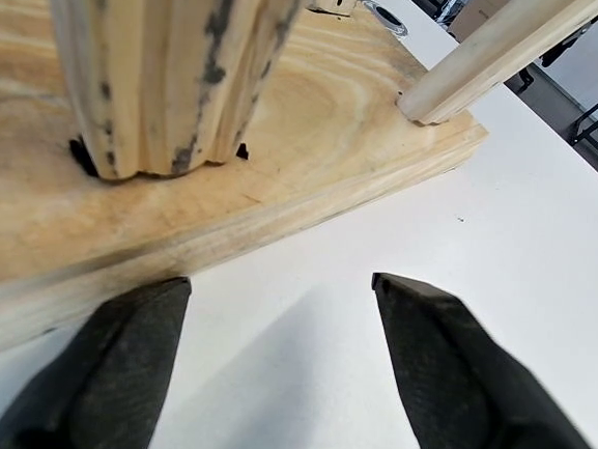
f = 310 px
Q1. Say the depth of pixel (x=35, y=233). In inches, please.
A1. 2.7 inches

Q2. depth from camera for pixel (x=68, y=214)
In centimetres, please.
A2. 7.3 centimetres

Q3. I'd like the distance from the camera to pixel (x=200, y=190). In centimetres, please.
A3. 9.0 centimetres

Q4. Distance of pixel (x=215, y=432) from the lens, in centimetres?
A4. 8.5 centimetres

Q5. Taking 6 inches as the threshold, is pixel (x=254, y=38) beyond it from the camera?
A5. no

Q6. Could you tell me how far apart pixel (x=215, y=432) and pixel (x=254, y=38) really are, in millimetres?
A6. 100 millimetres

